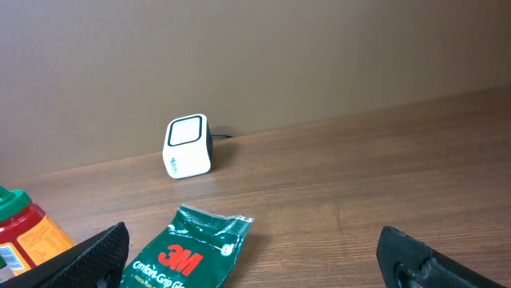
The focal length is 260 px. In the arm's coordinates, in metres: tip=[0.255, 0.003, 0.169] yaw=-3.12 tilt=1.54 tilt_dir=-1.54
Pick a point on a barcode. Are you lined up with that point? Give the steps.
Barcode: at (13, 260)
Spot straight below the gripper: below the image
Offset right in the image: about -0.243 m
Offset up in the image: about 0.092 m
Image right, in the arm's axes = (cos(yaw), sin(yaw)) = (cos(-3.12), sin(-3.12)) = (-1.000, -0.022)
Image up, in the arm's axes = (-sin(yaw), cos(yaw)) = (0.022, -1.000)
Move = offset right * image right + offset up * image up = -0.243 * (-1.000, -0.022) + 0.092 * (0.022, -1.000) = (0.245, -0.087) m
Target = tip + move = (0.255, 0.003) + (0.245, -0.087) = (0.500, -0.084) m
Distance to move = sqrt(0.245^2 + (-0.087)^2) = 0.260 m
Lined up (within 0.02 m)? 0.260 >= 0.02, so no
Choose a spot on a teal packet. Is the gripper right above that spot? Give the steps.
Teal packet: at (187, 259)
Spot straight below the gripper: below the image
Offset right in the image: about -0.117 m
Offset up in the image: about 0.144 m
Image right, in the arm's axes = (cos(yaw), sin(yaw)) = (cos(-3.12), sin(-3.12)) = (-1.000, -0.022)
Image up, in the arm's axes = (-sin(yaw), cos(yaw)) = (0.022, -1.000)
Move = offset right * image right + offset up * image up = -0.117 * (-1.000, -0.022) + 0.144 * (0.022, -1.000) = (0.120, -0.141) m
Target = tip + move = (0.255, 0.003) + (0.120, -0.141) = (0.375, -0.138) m
Distance to move = sqrt(0.120^2 + (-0.141)^2) = 0.185 m
Lined up (within 0.02 m)? 0.185 >= 0.02, so no
